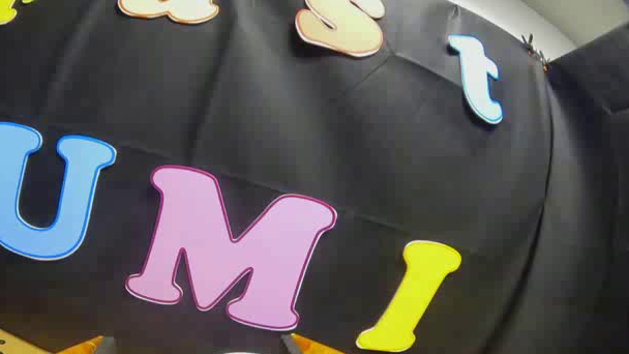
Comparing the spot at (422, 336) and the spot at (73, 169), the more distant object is the spot at (422, 336).
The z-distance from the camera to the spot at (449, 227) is 71.3 cm.
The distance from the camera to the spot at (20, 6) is 44.6 cm.
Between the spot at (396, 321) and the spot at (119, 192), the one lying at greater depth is the spot at (396, 321).
